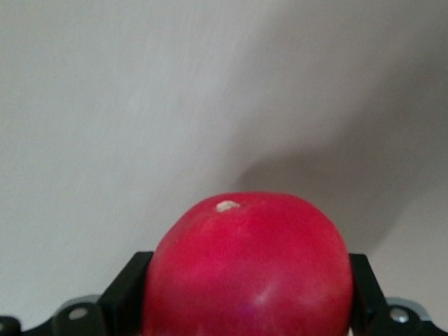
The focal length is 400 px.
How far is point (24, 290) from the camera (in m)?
0.232
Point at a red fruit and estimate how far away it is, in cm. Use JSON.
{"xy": [249, 282], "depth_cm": 11.6}
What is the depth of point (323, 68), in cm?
19.2
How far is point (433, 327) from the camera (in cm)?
11.1
